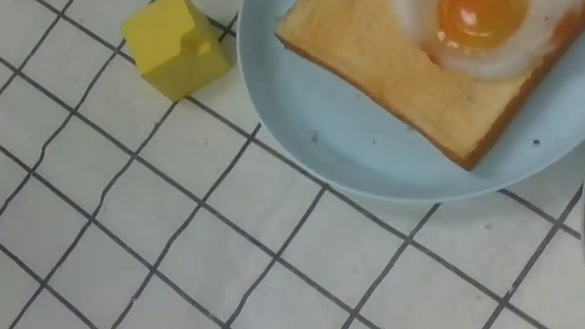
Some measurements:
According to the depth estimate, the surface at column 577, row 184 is 39.5 cm from the camera.
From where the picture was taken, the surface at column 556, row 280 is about 38.5 cm away.
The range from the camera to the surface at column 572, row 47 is 41.5 cm.
